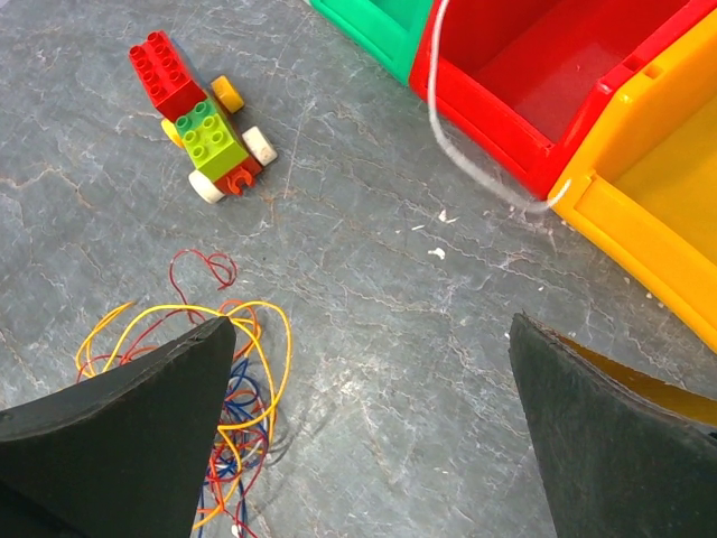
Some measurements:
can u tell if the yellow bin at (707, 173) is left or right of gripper right
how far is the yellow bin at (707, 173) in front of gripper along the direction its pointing ~12.9 centimetres
